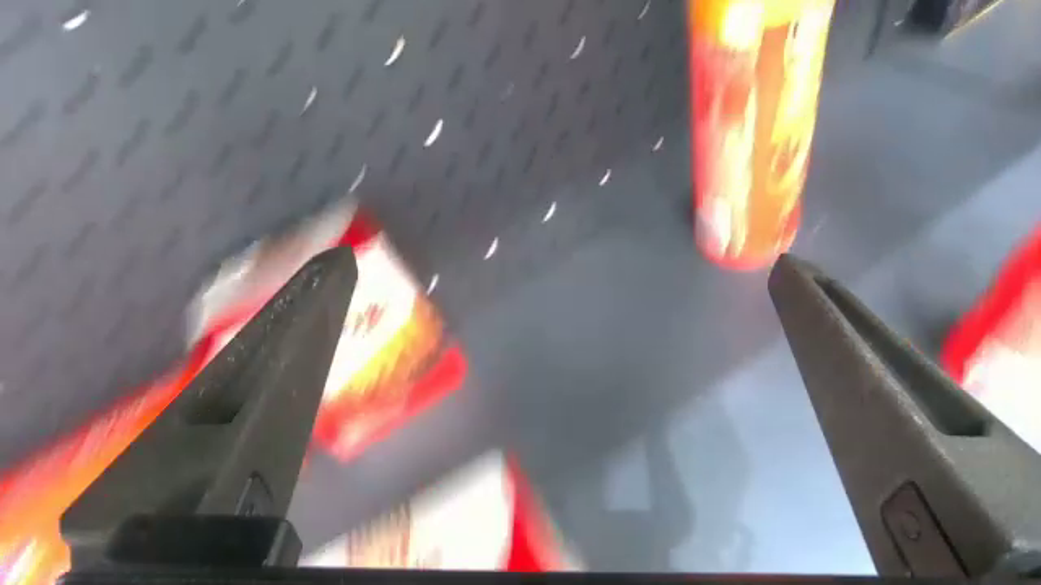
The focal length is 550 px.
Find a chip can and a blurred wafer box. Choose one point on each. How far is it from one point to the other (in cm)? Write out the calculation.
Chip can: pixel (750, 122), depth: about 28.6 cm
Blurred wafer box: pixel (366, 348), depth: about 30.9 cm
Gap across the image: about 24.1 cm
Depth gap = 30.9 - 28.6 = 2.3 cm
Distance = sqrt(gap across the image^2 + depth gap^2) = sqrt(24.1^2 + 2.3^2) = 24.2 cm
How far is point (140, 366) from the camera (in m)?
0.302
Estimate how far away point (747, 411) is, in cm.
31.3
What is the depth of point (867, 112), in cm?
44.2
